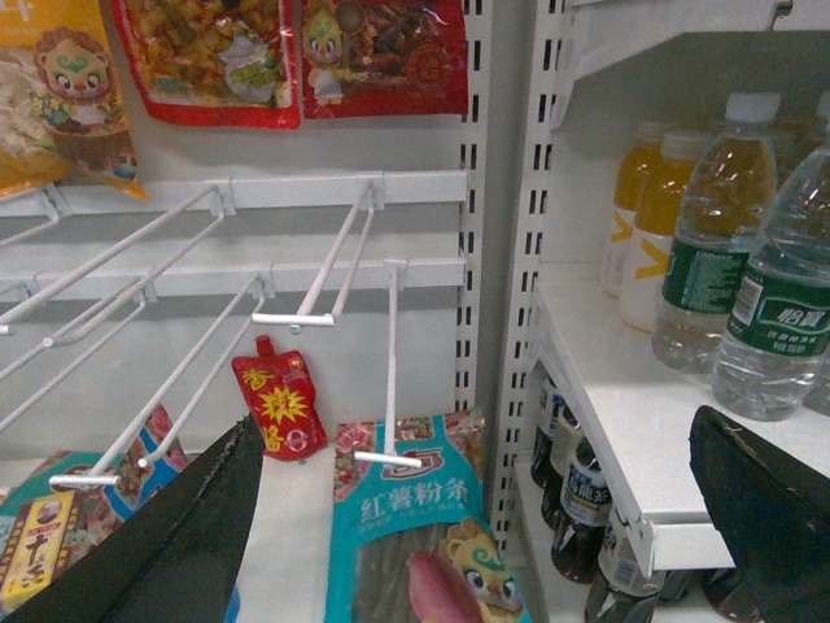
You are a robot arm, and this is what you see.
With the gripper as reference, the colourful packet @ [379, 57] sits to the left.
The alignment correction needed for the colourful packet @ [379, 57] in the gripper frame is 5 cm left and 4 cm up.
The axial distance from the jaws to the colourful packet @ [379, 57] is 42 cm.
